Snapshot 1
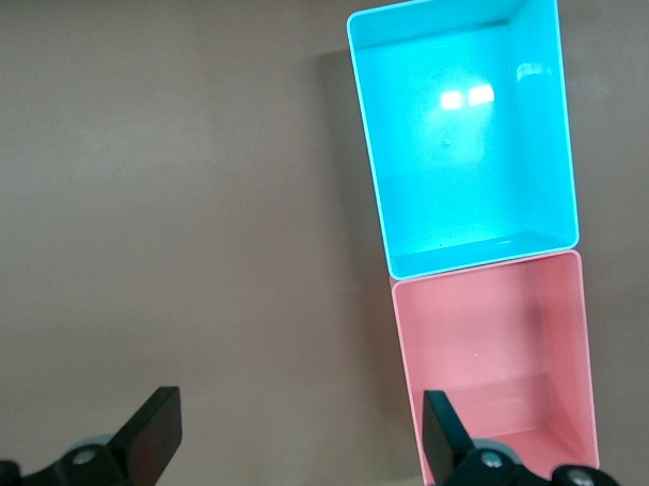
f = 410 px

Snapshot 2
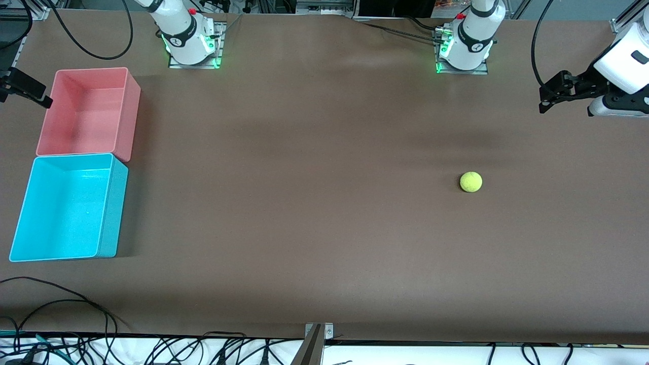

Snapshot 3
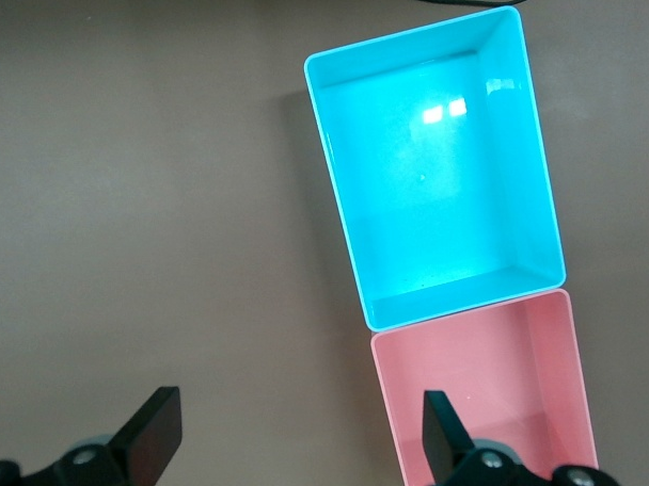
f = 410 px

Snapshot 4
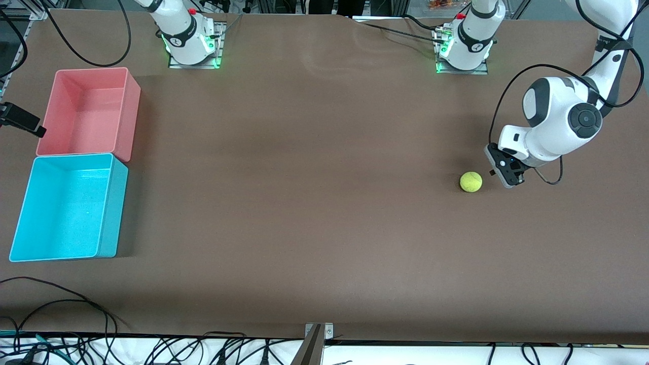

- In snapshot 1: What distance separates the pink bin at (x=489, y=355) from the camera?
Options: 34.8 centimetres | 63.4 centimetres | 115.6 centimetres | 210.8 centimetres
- 63.4 centimetres
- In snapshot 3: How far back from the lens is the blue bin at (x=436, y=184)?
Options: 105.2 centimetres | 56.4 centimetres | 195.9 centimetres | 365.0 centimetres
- 56.4 centimetres
